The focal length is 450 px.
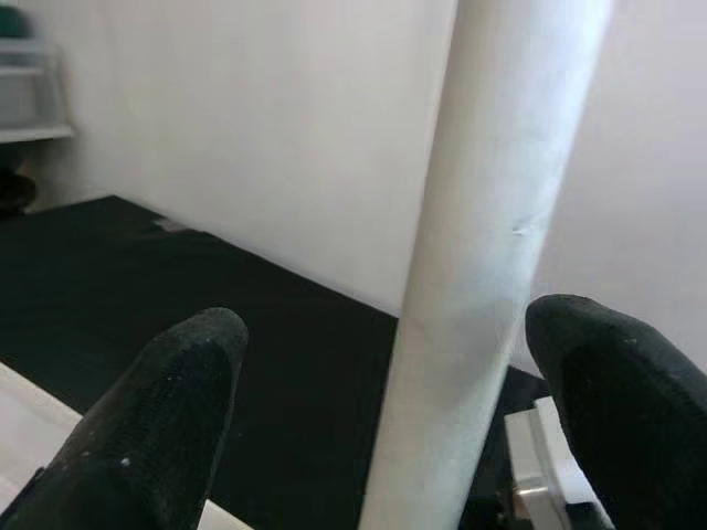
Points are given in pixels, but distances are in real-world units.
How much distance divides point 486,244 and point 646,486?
48 mm

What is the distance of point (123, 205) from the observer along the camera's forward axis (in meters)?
0.863

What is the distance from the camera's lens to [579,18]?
0.238 feet

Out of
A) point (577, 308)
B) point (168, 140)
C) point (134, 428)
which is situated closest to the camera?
point (134, 428)

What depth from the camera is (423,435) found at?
0.102 m

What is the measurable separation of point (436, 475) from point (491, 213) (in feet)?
0.205

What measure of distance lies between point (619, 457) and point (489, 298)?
36 millimetres

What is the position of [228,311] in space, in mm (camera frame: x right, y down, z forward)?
(-27, 10, 96)

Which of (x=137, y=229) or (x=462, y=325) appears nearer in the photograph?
(x=462, y=325)

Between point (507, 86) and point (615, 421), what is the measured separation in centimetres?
5.9

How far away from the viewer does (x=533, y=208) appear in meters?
0.089

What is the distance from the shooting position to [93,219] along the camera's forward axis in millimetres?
828

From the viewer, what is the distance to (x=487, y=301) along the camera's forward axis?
0.094 metres

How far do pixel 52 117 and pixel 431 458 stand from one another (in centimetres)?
105.9

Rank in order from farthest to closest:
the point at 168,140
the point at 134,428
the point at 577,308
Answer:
the point at 168,140
the point at 577,308
the point at 134,428

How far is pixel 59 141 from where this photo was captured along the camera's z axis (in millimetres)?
919

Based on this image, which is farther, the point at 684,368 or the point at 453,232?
the point at 453,232

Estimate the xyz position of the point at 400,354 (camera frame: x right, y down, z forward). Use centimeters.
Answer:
(1.0, 2.1, 10.5)

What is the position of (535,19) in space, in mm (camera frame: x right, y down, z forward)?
(29, -41, 73)

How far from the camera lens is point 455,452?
0.103 meters

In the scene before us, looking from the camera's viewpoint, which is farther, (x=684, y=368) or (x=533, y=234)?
(x=533, y=234)

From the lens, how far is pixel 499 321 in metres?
0.097
